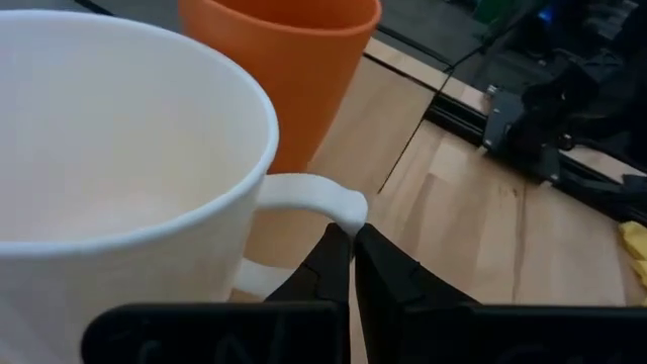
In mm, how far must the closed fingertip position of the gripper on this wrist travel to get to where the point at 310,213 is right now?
250

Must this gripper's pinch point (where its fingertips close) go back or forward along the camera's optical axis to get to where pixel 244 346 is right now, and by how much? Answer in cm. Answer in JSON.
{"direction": "back", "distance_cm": 7.4}

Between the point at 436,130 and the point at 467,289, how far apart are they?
0.842ft

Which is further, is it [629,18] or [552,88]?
[552,88]

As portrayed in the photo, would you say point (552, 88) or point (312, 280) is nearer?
point (312, 280)

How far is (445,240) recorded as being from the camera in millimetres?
382

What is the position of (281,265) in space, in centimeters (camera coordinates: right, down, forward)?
(-4.2, 7.7, 31.4)

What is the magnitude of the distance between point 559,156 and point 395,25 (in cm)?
226.2

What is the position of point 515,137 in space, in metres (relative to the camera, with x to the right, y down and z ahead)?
(0.286, -0.073, 0.491)

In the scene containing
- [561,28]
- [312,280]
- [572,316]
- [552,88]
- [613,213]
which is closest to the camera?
[572,316]

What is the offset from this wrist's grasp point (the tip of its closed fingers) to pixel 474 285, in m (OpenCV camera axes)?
(0.152, 0.090, 0.244)

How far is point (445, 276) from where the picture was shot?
0.351 meters

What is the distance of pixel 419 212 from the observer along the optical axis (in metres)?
0.398

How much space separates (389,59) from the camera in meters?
0.591

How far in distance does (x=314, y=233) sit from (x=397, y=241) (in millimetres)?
94

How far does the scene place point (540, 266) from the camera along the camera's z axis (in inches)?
15.46

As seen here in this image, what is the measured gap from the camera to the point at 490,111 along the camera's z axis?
1.774 feet

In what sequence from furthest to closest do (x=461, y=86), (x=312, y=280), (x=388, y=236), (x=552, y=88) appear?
(x=461, y=86)
(x=552, y=88)
(x=388, y=236)
(x=312, y=280)

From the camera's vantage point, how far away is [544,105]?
1.460ft

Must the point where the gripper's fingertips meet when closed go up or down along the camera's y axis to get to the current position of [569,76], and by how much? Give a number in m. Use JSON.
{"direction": "up", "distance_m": 0.157}

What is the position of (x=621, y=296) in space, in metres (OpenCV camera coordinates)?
(0.360, 0.135, 0.394)

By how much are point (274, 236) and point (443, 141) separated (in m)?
0.309

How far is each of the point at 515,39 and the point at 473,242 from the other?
2579 millimetres

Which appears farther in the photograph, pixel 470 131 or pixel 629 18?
pixel 470 131

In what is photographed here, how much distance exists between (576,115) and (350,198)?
0.463m

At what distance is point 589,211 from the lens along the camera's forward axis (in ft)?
1.580

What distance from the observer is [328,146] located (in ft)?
1.417
